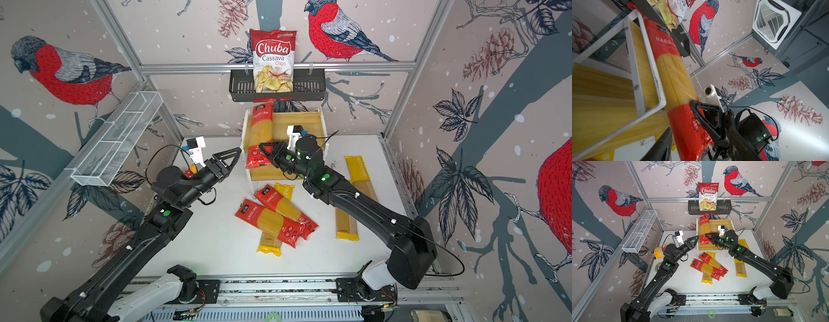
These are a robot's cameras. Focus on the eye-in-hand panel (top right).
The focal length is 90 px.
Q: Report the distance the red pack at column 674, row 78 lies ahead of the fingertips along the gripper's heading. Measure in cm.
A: Roughly 9.2 cm.
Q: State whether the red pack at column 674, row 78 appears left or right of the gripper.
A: Confirmed: left.
